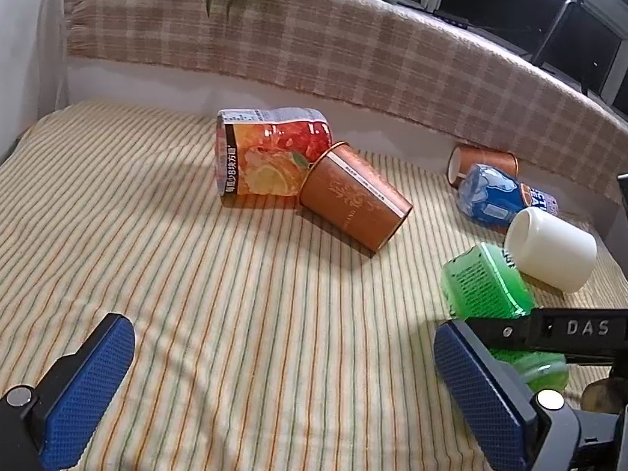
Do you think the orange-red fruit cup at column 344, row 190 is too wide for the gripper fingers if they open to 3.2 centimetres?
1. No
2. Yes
2.
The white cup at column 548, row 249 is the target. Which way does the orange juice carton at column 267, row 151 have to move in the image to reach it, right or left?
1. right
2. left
1.
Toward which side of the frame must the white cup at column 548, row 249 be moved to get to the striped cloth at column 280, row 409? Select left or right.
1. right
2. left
2.
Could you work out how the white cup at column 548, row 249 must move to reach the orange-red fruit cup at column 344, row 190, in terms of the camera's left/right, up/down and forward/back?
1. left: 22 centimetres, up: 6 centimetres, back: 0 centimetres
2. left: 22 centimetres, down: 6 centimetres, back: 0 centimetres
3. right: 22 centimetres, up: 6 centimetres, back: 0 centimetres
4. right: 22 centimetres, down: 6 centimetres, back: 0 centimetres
1.
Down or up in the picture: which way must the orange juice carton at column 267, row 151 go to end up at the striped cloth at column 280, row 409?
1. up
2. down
2.
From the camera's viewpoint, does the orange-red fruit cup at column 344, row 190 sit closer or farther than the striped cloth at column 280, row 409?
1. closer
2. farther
2.
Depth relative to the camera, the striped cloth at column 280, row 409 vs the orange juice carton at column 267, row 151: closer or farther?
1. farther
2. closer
2.
